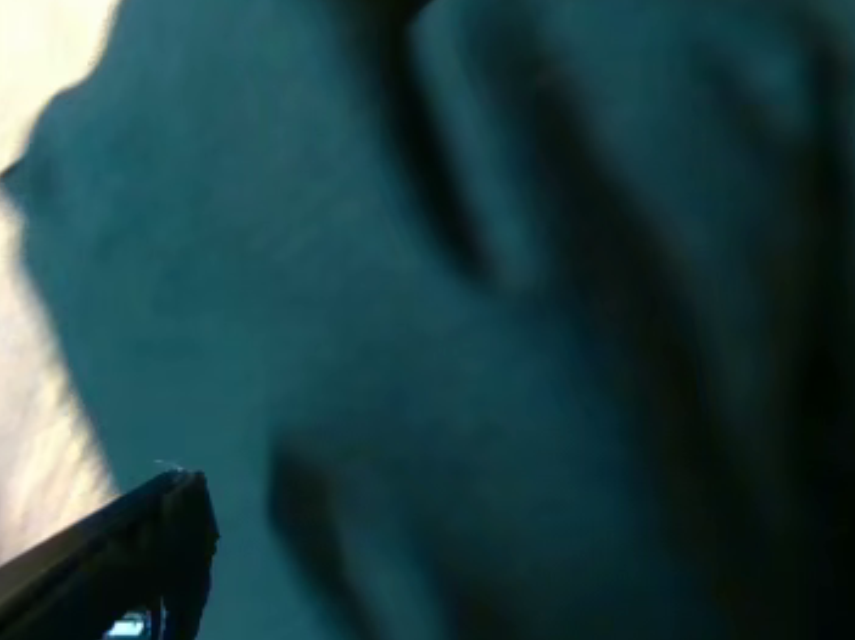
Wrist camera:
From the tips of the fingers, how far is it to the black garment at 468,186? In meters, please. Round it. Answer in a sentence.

The separation between the fingertips and the black garment at 468,186 measures 0.04 meters.

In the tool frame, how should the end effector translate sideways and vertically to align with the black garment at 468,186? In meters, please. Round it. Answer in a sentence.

In the gripper's frame, pointing the fingers straight at the black garment at 468,186 calls for a shift of 0.01 meters to the left and 0.04 meters up.

